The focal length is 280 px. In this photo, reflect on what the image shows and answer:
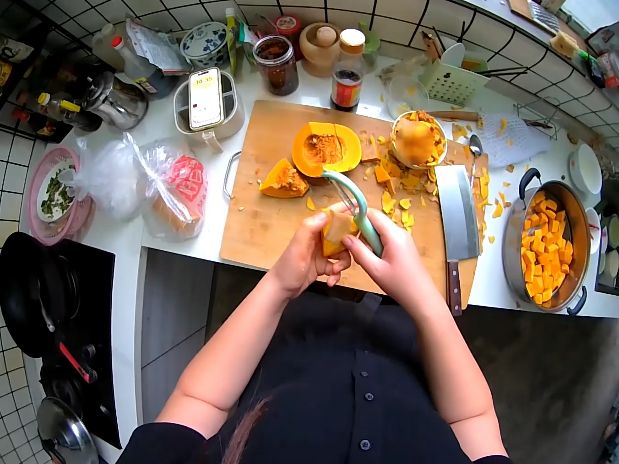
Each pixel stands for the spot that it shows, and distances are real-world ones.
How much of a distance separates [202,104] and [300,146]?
0.227m

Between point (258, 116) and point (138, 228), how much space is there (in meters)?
0.395

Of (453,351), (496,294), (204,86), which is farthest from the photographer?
(496,294)

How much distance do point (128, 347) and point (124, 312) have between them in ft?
0.330

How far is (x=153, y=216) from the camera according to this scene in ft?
1.665

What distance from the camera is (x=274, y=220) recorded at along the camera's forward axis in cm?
56.9

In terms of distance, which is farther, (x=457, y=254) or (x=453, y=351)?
(x=457, y=254)

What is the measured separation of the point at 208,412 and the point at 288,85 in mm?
626

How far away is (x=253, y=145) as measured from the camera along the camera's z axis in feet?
1.870

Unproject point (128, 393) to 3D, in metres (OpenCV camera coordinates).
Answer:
(-0.500, 0.461, 0.579)

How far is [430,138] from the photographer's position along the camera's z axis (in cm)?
46.9

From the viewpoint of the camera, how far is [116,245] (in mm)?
603

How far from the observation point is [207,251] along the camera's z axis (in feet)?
1.932

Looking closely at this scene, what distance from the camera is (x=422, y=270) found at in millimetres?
299

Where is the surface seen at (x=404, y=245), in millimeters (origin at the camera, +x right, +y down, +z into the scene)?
(105, 14, 299)

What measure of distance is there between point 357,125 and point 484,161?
31.4 cm

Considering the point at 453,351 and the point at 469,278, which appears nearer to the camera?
the point at 453,351

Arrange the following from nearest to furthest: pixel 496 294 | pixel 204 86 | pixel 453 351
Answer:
1. pixel 453 351
2. pixel 204 86
3. pixel 496 294

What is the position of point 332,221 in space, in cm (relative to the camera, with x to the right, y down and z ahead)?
(2.6, -1.2, 32.1)

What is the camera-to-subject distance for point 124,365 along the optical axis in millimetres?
586

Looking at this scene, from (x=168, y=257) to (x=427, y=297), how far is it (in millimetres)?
746

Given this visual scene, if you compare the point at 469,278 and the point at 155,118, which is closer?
the point at 469,278

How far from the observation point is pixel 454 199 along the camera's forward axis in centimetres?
55.4
